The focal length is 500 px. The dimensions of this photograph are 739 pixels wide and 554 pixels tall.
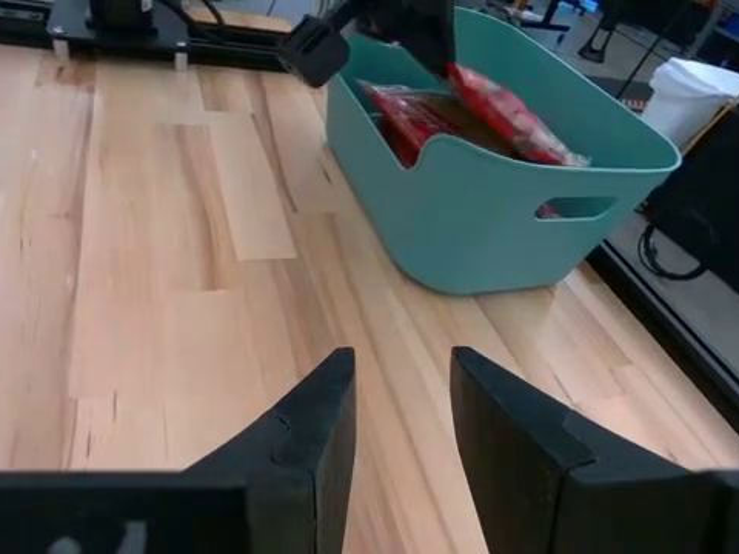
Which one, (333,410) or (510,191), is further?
(510,191)

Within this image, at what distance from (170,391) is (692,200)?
2.224 metres

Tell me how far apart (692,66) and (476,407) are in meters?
2.525

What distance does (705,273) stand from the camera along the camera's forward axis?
79.91 inches

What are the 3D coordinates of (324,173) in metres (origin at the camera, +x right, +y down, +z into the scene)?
(-0.039, -0.090, 0.433)

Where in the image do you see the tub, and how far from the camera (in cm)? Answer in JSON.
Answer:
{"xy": [490, 216], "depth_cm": 29.4}

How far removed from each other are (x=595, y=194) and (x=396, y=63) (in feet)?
0.849

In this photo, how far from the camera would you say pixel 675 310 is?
1.249 ft

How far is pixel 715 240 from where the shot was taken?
195.1 cm

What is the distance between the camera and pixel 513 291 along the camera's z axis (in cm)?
37.7

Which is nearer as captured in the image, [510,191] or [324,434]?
[324,434]

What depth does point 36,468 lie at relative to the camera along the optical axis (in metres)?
0.213

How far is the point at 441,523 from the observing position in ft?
0.770

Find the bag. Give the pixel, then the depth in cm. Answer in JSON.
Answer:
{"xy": [511, 126], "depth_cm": 33.9}

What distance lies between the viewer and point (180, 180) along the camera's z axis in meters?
0.374

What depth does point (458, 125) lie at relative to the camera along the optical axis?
39.1 centimetres

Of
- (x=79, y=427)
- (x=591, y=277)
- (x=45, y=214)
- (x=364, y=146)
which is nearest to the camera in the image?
(x=79, y=427)

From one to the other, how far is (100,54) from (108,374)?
1.261ft

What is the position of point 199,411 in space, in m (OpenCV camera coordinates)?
(-0.084, 0.066, 0.245)
